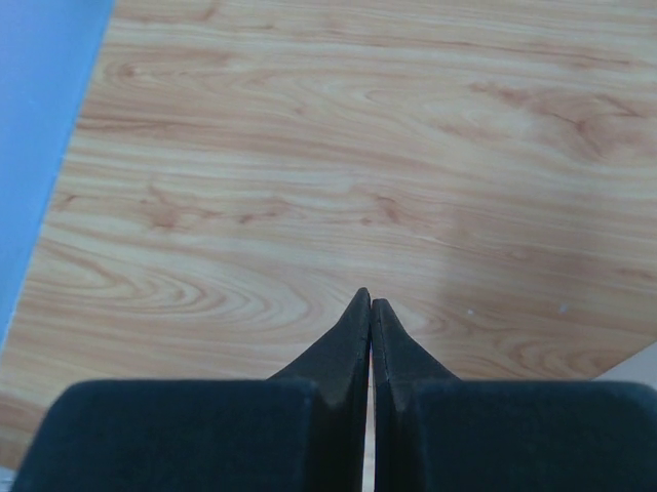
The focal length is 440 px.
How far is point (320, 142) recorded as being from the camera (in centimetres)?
36.1

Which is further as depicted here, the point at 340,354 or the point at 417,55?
the point at 417,55

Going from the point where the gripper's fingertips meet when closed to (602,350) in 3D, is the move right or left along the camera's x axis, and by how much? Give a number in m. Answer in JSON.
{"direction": "right", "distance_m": 0.172}

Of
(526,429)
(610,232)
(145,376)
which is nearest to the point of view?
(526,429)

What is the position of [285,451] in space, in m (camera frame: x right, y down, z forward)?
(-0.003, 0.015, 0.031)

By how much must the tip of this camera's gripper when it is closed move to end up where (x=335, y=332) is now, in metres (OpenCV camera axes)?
(-0.014, 0.001, -0.040)

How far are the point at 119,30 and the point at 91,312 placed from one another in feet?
0.839

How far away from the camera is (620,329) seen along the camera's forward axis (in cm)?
28.3

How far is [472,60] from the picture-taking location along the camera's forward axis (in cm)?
34.7

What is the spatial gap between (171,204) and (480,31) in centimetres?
28.9

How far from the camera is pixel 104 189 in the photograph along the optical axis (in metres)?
0.394

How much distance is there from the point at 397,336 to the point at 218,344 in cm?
26.4

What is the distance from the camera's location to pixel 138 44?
418 mm

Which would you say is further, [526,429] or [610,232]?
[610,232]

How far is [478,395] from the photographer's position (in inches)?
1.29

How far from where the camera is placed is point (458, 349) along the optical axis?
0.305 m

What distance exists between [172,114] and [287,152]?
0.111 metres

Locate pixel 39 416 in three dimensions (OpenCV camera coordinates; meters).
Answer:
(-0.222, 0.132, 0.364)

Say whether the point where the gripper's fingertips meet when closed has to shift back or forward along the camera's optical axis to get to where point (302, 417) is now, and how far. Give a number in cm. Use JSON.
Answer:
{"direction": "back", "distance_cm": 11.5}

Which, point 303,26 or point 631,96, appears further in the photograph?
point 303,26

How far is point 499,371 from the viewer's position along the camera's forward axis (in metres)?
0.296

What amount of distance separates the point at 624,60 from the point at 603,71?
19 millimetres

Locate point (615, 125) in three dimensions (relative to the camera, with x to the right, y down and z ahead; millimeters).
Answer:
(216, -91, 311)

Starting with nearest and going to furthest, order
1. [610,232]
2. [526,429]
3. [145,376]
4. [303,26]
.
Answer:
[526,429], [610,232], [145,376], [303,26]

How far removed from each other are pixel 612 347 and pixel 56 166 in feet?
1.680

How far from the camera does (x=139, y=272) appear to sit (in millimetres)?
371

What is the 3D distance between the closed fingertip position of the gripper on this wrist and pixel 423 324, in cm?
17.7
